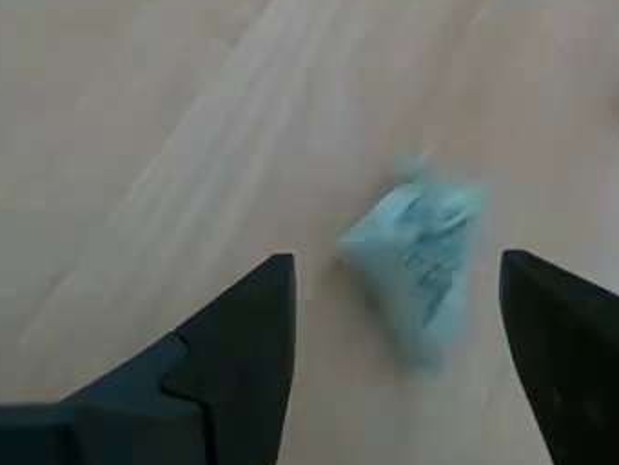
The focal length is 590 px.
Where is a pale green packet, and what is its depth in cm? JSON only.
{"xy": [412, 257], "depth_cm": 12.9}
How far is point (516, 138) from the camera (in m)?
0.163
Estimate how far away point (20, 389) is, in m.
0.095
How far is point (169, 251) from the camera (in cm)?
11.2
